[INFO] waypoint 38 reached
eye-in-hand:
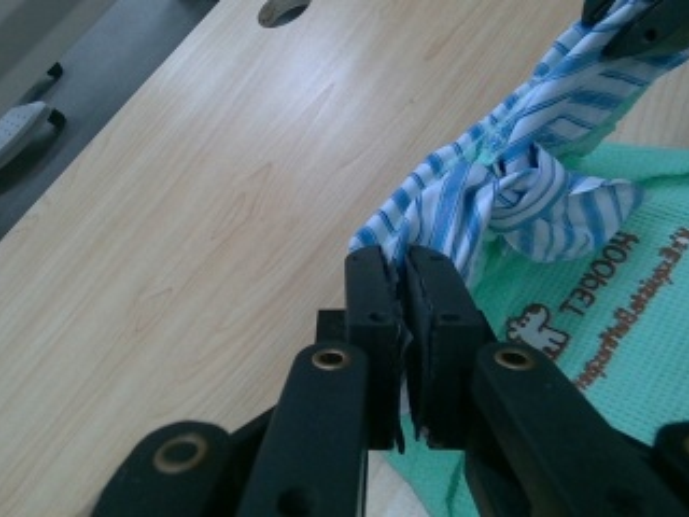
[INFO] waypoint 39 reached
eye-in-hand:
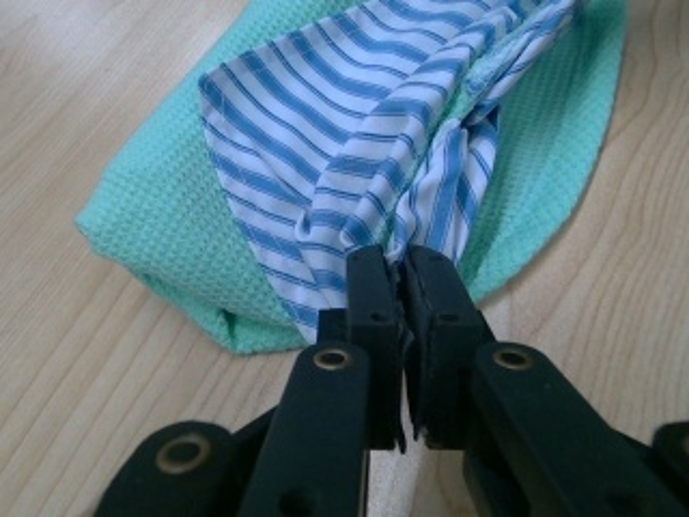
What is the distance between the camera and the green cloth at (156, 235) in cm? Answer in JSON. {"answer_cm": 12.7}
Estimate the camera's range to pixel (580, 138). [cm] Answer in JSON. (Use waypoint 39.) {"answer_cm": 13.6}
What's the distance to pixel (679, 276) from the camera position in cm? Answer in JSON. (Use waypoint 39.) {"answer_cm": 11.6}
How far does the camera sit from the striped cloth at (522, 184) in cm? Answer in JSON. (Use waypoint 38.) {"answer_cm": 11.3}
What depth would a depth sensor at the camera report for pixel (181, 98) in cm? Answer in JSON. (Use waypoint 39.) {"answer_cm": 13.7}
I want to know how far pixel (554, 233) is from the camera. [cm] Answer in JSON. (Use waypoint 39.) {"answer_cm": 12.8}
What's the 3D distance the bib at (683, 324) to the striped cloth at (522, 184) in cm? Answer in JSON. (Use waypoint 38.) {"answer_cm": 11.4}
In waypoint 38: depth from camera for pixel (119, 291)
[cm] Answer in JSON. {"answer_cm": 29.0}
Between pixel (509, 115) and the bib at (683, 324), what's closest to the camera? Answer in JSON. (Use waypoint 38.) {"answer": "pixel (509, 115)"}
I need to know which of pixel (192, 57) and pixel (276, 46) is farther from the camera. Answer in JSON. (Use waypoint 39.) {"answer": "pixel (192, 57)"}
